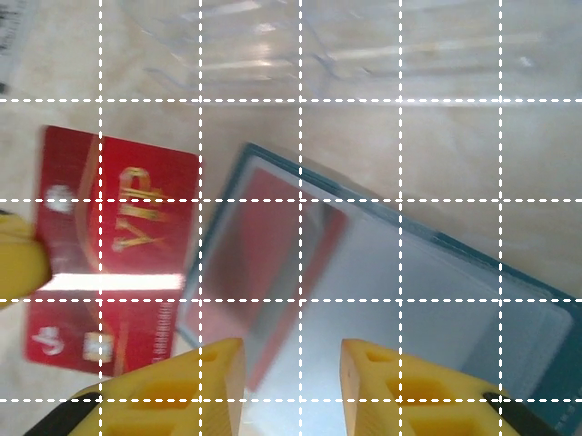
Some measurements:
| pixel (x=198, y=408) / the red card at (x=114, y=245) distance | 0.080 metres |
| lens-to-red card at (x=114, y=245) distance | 0.121 metres |
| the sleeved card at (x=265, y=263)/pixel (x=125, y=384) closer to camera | pixel (x=125, y=384) |
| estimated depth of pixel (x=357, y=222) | 0.138 metres |
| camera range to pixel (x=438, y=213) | 0.131 metres |
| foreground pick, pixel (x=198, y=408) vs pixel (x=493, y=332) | pixel (x=198, y=408) |
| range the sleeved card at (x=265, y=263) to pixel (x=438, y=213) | 0.073 metres |
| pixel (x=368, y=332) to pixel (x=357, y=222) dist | 0.041 metres |
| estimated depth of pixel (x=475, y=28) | 0.134 metres |
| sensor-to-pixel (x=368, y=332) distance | 0.127 metres |
